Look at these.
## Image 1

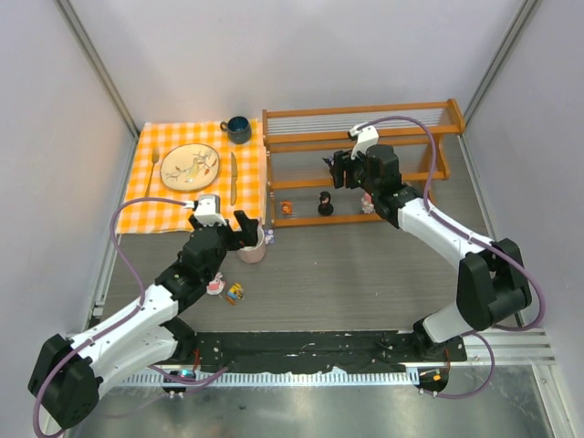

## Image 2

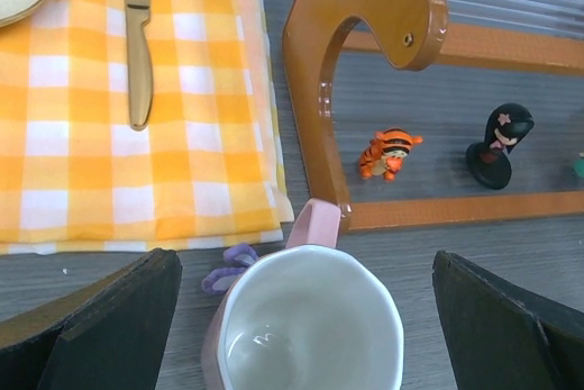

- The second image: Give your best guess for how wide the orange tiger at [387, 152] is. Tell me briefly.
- Best guess: 0.030 meters.
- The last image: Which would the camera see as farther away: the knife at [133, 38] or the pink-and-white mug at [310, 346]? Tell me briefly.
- Farther: the knife
